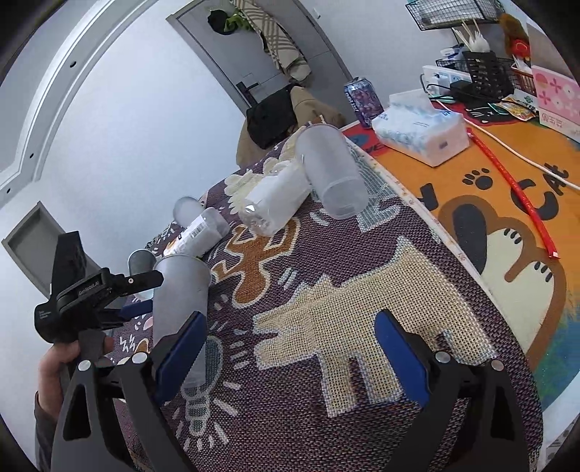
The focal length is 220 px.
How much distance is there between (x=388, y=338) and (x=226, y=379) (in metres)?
0.171

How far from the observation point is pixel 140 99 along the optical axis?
1.206 m

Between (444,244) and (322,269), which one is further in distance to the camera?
(322,269)

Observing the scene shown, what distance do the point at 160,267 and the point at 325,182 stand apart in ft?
0.701

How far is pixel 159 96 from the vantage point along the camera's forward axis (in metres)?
1.243

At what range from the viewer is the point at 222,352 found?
21.9cm

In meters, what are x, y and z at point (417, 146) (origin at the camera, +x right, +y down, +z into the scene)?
(0.163, -0.130, 0.228)

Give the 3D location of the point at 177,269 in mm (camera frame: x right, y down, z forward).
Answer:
(-127, 23, 228)

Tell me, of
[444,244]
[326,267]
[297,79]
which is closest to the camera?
[444,244]

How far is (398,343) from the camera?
85 mm

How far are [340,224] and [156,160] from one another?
1.956 meters

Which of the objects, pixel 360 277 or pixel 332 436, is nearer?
pixel 332 436

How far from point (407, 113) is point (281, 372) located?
350mm

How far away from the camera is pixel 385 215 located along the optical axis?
221 millimetres

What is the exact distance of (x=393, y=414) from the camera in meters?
0.101

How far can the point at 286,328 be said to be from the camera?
0.196 meters

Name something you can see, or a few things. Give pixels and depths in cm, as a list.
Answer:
- tissue pack [421,131]: 21.2 cm

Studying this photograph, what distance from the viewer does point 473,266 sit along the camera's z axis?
0.132m
